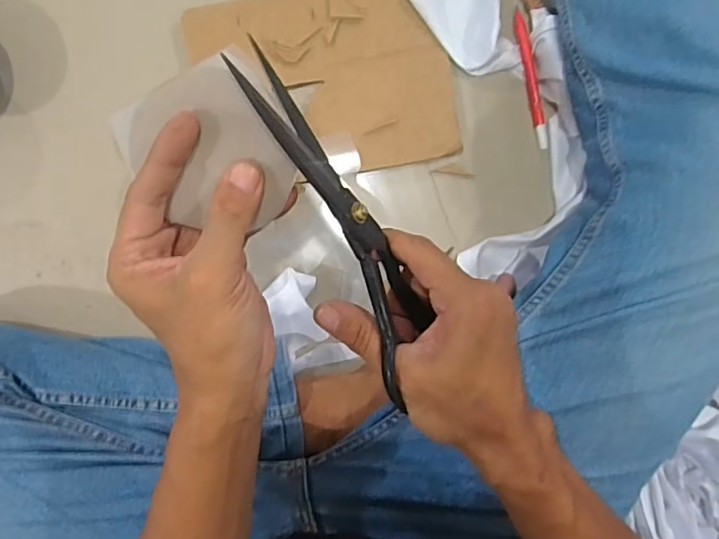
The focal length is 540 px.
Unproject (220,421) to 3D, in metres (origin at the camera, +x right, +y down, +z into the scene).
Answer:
(-0.074, 0.081, 0.285)

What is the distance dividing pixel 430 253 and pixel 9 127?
460 mm

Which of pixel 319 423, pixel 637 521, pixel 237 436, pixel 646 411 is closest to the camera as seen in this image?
pixel 237 436

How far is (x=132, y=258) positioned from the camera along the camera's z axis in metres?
0.27

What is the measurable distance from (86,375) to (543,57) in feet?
1.65

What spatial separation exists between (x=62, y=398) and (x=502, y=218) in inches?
16.89

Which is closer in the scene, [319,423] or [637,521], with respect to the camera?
[319,423]

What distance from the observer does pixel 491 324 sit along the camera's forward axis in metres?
0.29

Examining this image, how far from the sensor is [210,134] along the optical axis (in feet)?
0.89

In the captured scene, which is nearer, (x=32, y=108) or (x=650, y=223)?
(x=650, y=223)

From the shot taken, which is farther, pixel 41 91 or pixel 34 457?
pixel 41 91

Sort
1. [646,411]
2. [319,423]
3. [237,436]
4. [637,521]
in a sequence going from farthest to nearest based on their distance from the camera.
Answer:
[637,521] > [319,423] > [646,411] > [237,436]

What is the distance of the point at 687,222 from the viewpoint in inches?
16.07

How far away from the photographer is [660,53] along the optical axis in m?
0.43

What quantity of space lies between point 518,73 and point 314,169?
13.52 inches

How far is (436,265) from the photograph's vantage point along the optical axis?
0.30 m

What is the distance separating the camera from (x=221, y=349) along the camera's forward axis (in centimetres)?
26.6

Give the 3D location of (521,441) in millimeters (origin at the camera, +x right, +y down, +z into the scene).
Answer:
(90, 96, 308)

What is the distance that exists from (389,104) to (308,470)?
0.34 meters

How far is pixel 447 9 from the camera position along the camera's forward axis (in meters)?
0.53

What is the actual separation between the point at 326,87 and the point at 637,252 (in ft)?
1.00

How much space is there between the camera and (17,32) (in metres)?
0.51

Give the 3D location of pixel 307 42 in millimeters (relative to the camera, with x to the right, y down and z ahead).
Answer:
(-50, -218, 519)
